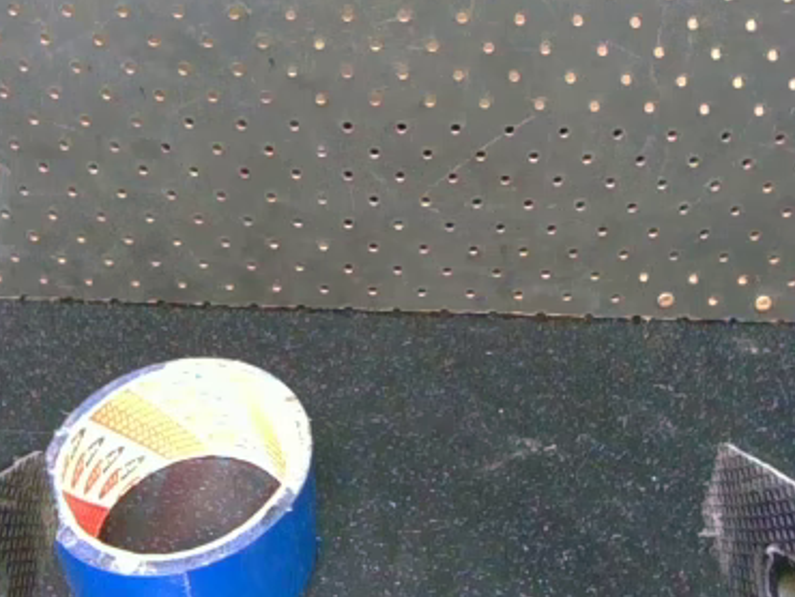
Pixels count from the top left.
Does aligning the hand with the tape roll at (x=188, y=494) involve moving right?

No.

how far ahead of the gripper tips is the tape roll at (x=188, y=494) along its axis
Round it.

12 cm or so.

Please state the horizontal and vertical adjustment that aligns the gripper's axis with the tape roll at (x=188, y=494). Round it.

It's 8 cm left and 15 cm down.

